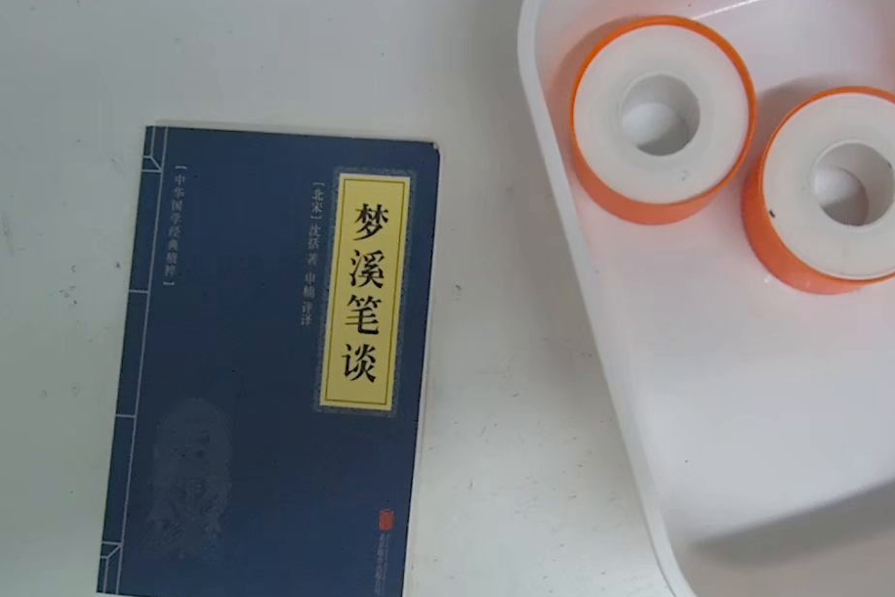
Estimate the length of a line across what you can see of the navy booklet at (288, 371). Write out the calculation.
True span ~ 12.7 cm
Edges: (122, 355), (423, 385)
Span in pixels = sqrt((423 - 122)**2 + (385 - 355)**2) = 302 px
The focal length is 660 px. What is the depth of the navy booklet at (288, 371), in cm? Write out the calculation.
Depth = focal length * true span / span in pixels = 660 * 12.7 / 302 = 27.8 cm
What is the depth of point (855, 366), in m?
0.27
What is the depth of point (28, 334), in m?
0.28
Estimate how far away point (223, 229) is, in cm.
27.6
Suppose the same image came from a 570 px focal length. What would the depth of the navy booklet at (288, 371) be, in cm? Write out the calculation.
Depth = focal length * true span / span in pixels = 570 * 12.7 / 302 = 24.0 cm
